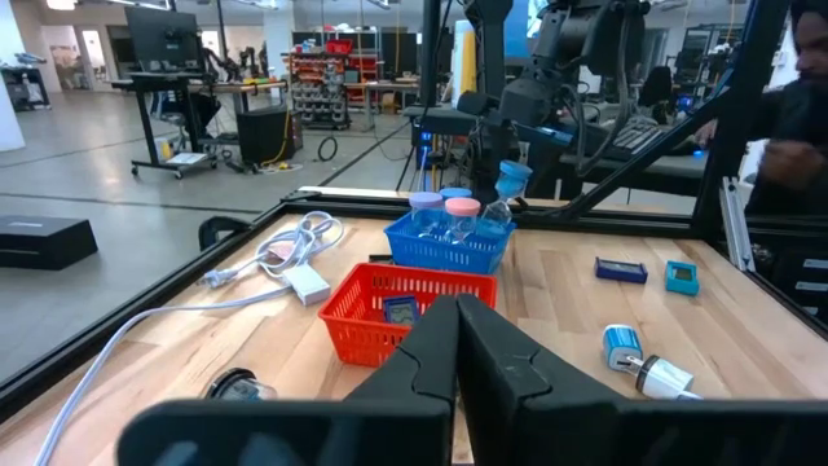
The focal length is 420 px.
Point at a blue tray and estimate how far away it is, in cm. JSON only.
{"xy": [472, 258], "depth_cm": 52.0}
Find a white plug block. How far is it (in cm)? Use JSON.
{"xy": [312, 289], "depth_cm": 49.4}
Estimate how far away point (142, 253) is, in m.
2.592
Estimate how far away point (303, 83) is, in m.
4.906
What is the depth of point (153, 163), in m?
4.017
